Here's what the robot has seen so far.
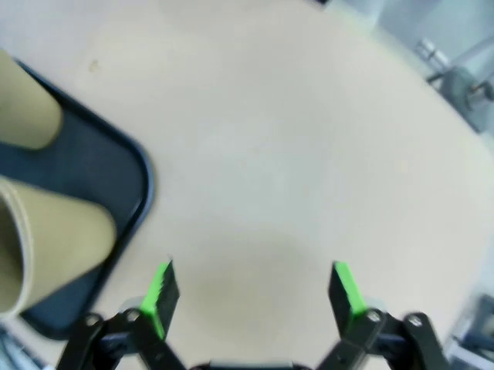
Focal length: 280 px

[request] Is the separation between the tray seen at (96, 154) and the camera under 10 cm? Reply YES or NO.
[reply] NO
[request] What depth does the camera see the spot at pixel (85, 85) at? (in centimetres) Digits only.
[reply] 27.2
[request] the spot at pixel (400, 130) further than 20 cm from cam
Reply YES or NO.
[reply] YES
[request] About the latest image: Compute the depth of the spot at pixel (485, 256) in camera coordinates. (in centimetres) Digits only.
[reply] 31.3
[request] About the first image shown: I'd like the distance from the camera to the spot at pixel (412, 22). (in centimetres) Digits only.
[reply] 134.5
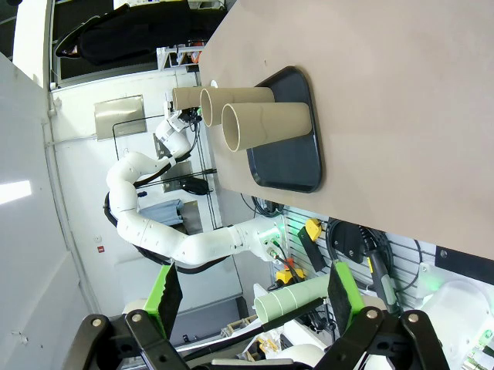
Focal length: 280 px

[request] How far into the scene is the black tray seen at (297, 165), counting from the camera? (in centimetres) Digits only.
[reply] 60.6
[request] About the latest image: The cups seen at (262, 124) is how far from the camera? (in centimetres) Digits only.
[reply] 46.6
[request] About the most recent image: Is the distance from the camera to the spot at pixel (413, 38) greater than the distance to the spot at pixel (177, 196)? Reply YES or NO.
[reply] NO
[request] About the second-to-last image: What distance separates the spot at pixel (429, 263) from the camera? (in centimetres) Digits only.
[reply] 30.0
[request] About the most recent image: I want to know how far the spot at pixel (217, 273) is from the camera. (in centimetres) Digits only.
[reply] 464.4
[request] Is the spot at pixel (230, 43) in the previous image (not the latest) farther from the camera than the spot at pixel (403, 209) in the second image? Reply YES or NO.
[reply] NO
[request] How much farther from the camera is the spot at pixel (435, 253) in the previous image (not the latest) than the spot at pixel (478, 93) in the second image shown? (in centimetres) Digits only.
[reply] 8.4
